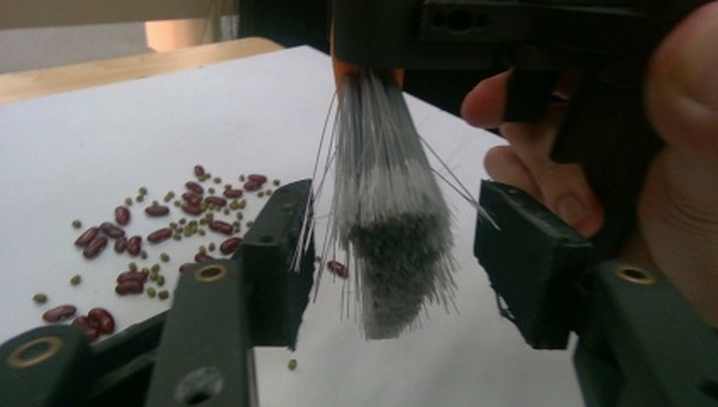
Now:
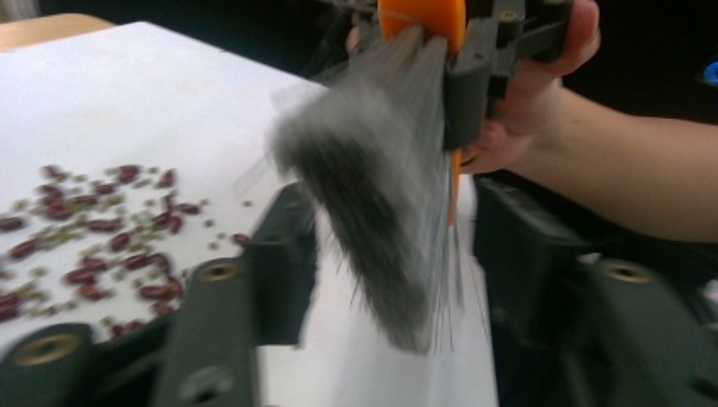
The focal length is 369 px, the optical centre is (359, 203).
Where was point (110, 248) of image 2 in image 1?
[221, 249]
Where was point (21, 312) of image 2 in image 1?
[145, 289]
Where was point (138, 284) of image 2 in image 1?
hidden
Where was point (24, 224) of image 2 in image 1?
[169, 213]
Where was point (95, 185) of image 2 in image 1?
[226, 189]
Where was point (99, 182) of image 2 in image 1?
[229, 186]
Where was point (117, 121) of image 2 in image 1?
[260, 133]
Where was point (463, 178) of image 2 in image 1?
hidden
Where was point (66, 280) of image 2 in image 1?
[180, 271]
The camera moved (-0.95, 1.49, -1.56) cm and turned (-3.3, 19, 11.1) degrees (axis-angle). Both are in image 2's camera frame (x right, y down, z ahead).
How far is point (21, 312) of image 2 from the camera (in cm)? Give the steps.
Same point in image 1: (145, 289)
Lens distortion: small
Without the rotation = (145, 289) rotated by (3.3, -19, -11.1) degrees = (-31, 354)
Parallax in x = -31 - 21 = -52 px
Pixels from centre = -31 - 359 = -390 px
Depth = (focal length * move right - pixels from centre * move ahead) / parallax = (369 * (-0.95) - (-390) * (-1.56)) / (-52) = (-350.55 - 608.4) / (-52) = -958.95 / (-52) = 18.4 cm
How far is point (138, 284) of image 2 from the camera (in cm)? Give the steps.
Same point in image 1: hidden, so can't triangulate
Depth ~ 20.7 cm
